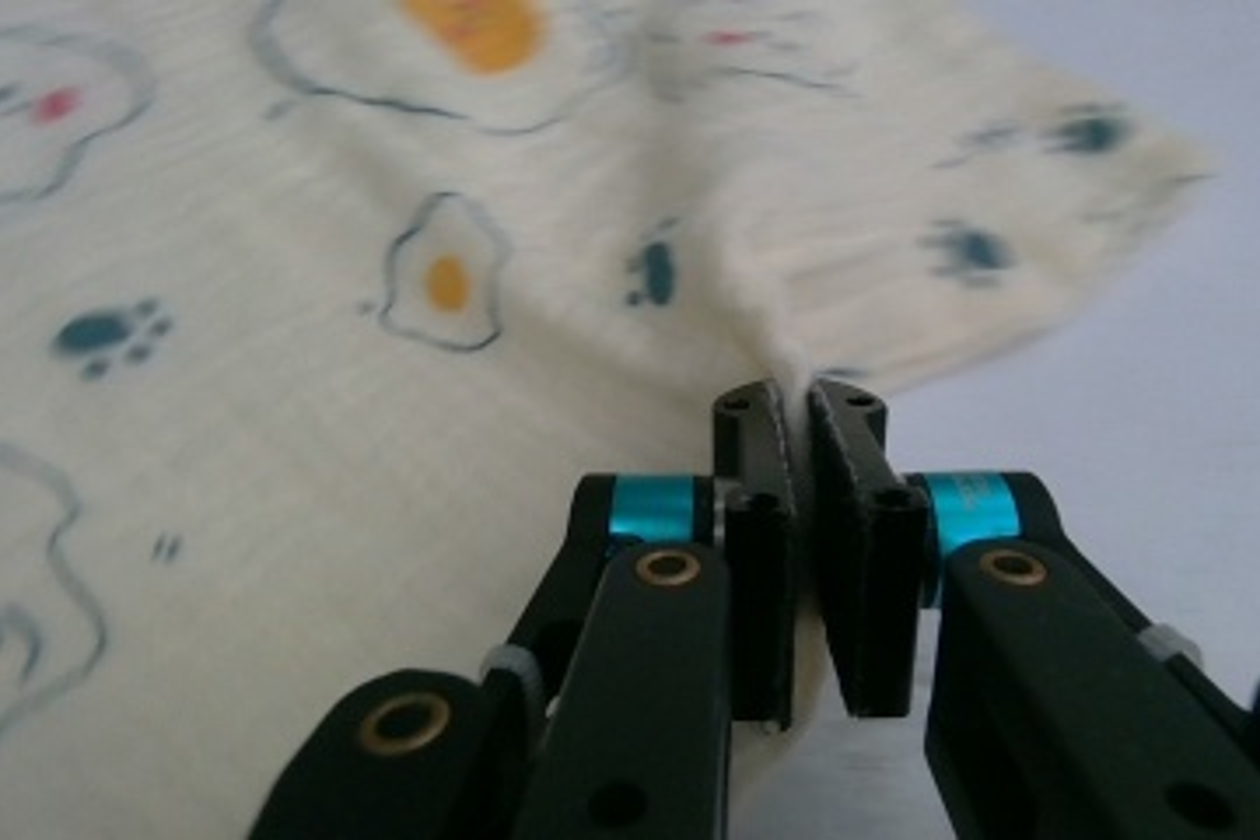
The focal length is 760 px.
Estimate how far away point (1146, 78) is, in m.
0.204
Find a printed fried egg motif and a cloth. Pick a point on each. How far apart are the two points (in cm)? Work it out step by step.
Printed fried egg motif: at (519, 57), depth ≈ 19.1 cm
Cloth: at (400, 243), depth ≈ 15.6 cm
Offset in the image plane ≈ 5.7 cm
Depth offset = 19.1 - 15.6 = 3.5 cm
Straight-line distance = sqrt(offset in the image plane^2 + depth offset^2) = sqrt(5.7^2 + 3.5^2) = 6.7 cm
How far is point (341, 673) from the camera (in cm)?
10.4
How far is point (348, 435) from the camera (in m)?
0.124
